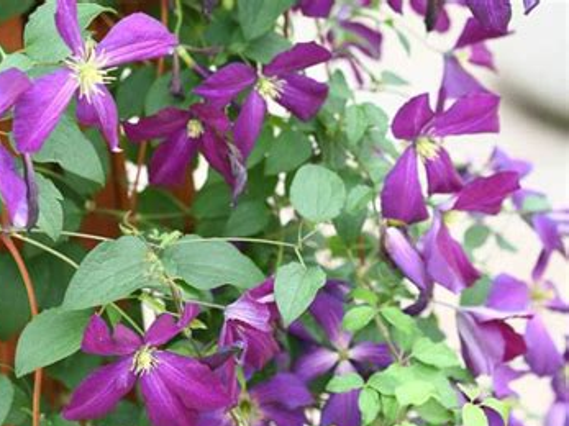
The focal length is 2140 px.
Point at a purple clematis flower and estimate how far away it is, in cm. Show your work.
Position in the image: (148, 372)
Edge pixels: (82, 349), (227, 395)
Apparent size = sqrt((227 - 82)^2 + (395 - 349)^2) = 152 px
Real size: about 8.0 cm
Depth = focal length * real size / apparent size = 2140 * 8.0 / 152 = 112.6 cm
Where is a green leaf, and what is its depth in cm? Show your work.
Position in the image: (210, 264)
Edge pixels: (163, 254), (263, 276)
Apparent size = sqrt((263 - 163)^2 + (276 - 254)^2) = 102 px
Real size: about 5.4 cm
Depth = focal length * real size / apparent size = 2140 * 5.4 / 102 = 113.3 cm
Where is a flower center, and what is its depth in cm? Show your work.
Position in the image: (89, 71)
Edge pixels: (86, 43), (91, 99)
Apparent size = sqrt((91 - 86)^2 + (99 - 43)^2) = 56 px
Real size: about 2.8 cm
Depth = focal length * real size / apparent size = 2140 * 2.8 / 56 = 107.0 cm
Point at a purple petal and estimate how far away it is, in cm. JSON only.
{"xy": [5, 179], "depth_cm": 102.6}
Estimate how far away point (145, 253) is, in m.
1.10
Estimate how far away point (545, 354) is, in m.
1.44
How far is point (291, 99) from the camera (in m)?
1.25
